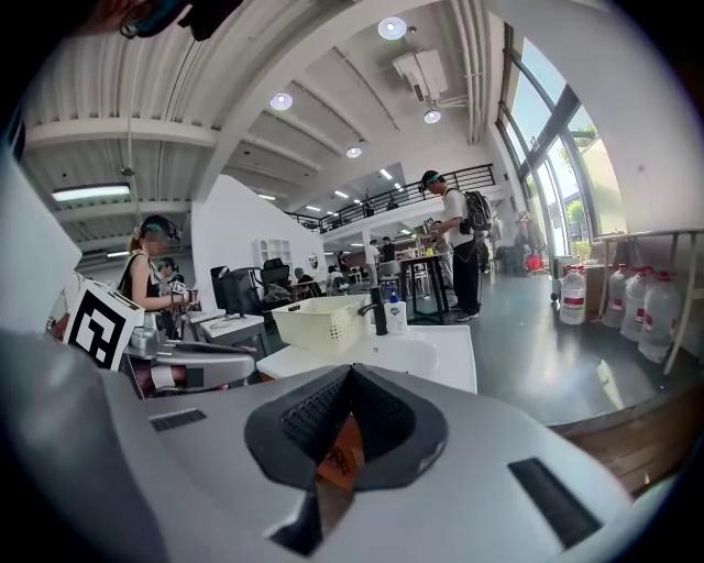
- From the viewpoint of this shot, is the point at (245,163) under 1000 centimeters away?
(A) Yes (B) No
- A
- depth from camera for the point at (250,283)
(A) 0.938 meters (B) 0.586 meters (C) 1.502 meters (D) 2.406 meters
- D
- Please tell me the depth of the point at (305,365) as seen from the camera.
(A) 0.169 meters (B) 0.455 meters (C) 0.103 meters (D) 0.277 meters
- B
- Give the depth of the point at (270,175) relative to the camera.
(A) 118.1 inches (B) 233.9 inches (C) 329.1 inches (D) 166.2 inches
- B
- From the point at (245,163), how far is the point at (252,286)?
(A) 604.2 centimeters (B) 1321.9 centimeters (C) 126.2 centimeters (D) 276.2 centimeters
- A
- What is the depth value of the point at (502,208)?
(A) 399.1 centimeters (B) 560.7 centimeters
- A
